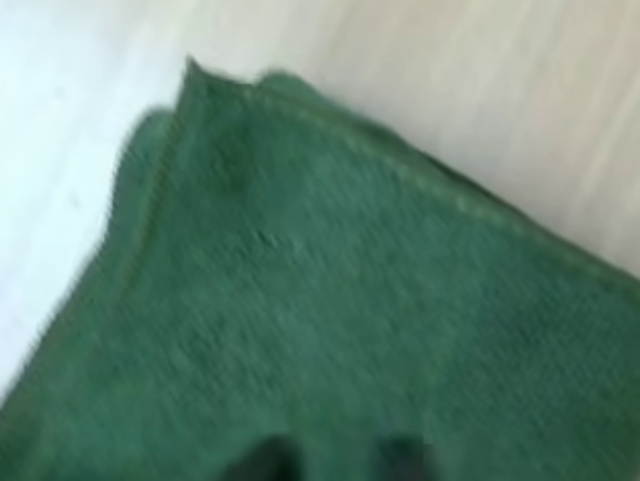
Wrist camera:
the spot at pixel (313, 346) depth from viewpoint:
21.7 cm
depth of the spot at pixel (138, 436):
22.6 cm
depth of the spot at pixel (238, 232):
24.5 cm
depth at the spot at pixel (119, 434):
22.9 cm
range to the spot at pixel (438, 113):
24.9 cm
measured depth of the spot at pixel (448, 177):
23.8 cm
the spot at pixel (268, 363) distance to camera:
22.0 cm
